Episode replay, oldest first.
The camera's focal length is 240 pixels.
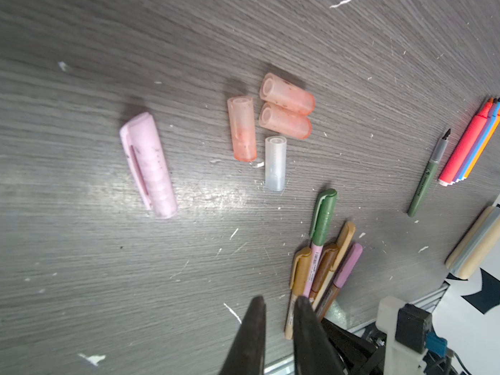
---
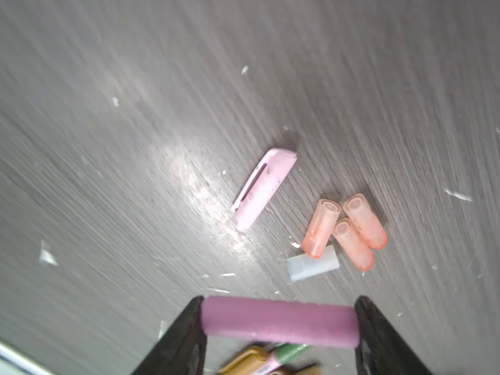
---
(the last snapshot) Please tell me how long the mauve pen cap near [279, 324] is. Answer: 55 mm or so.
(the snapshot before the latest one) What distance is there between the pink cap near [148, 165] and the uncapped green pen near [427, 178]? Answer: Roughly 331 mm.
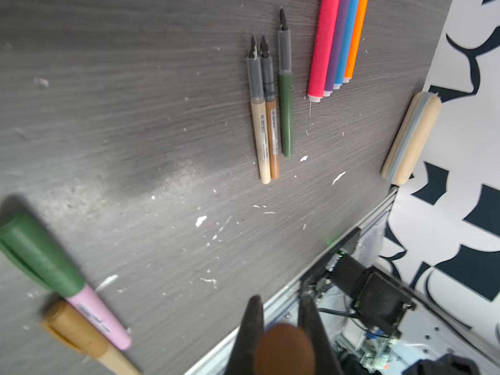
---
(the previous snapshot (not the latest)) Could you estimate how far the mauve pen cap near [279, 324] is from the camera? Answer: That's 84 mm.
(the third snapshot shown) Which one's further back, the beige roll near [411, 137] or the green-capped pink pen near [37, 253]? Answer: I think the beige roll.
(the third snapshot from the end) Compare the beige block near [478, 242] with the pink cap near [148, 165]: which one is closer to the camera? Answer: The pink cap.
